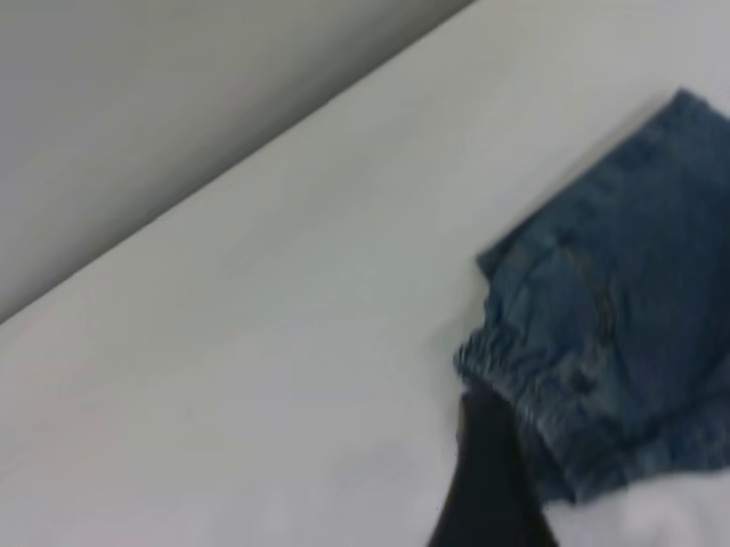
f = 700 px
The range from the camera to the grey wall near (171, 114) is 495 mm.
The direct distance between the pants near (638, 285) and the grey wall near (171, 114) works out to 339 mm.
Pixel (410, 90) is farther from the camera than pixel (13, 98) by 133 mm.
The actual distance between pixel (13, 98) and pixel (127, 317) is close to 196 mm.
